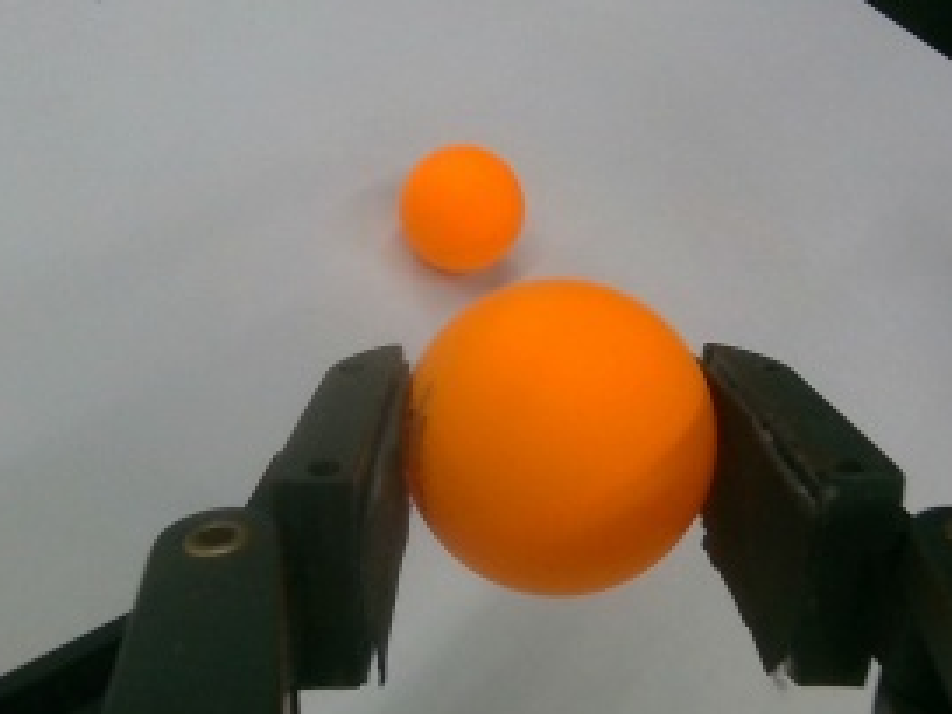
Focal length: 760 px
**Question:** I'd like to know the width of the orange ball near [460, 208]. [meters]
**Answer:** About 0.038 metres.

